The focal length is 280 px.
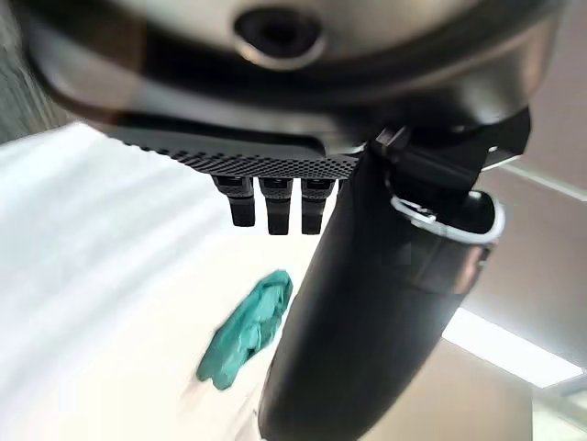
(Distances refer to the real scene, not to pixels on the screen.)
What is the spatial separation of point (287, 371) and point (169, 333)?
0.259 meters

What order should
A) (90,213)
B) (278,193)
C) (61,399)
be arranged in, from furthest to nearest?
(90,213) → (61,399) → (278,193)

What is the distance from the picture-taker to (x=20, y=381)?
0.224 m

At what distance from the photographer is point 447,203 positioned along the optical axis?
65mm

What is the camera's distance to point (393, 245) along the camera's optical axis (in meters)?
0.065

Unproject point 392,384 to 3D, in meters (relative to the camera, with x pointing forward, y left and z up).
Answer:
(0.078, -0.024, -0.043)

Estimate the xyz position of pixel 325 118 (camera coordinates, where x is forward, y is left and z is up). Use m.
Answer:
(0.057, -0.004, 0.023)

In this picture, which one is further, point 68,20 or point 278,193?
point 278,193

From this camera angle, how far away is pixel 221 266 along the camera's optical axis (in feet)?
1.152

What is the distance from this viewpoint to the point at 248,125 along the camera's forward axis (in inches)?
2.31

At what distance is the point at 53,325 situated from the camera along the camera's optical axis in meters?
0.252

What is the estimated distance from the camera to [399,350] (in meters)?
0.074

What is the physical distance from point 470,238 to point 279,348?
0.069 m

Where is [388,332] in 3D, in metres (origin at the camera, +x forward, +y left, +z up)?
(0.072, -0.021, -0.026)

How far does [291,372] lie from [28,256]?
1.068 feet

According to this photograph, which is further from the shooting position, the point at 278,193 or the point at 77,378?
the point at 77,378

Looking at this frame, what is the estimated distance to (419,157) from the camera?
62 mm

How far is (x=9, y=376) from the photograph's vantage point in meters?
0.223

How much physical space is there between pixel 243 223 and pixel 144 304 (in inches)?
8.05

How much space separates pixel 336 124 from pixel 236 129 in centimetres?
2.1

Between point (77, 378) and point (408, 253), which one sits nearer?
point (408, 253)

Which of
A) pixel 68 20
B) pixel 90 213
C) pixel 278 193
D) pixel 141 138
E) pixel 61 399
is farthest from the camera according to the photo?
pixel 90 213

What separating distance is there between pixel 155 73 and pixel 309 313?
6.7cm
